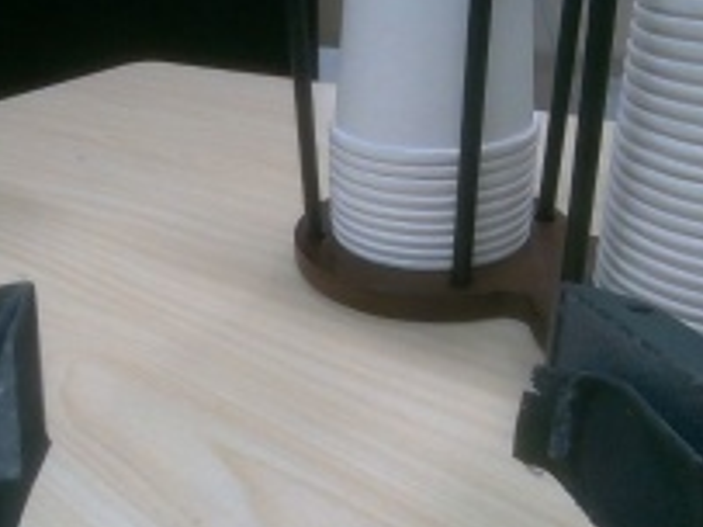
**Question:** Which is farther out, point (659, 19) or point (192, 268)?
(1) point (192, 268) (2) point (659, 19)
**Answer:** (1)

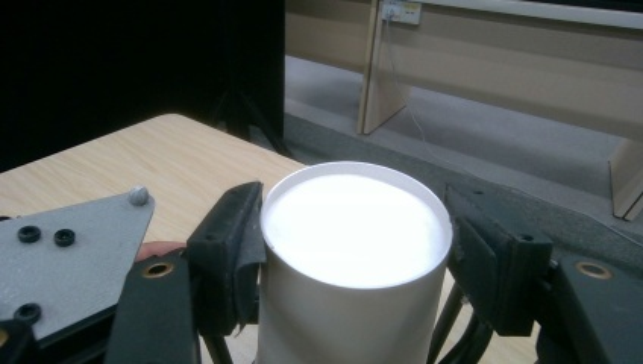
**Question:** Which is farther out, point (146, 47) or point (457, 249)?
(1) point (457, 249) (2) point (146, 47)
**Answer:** (2)

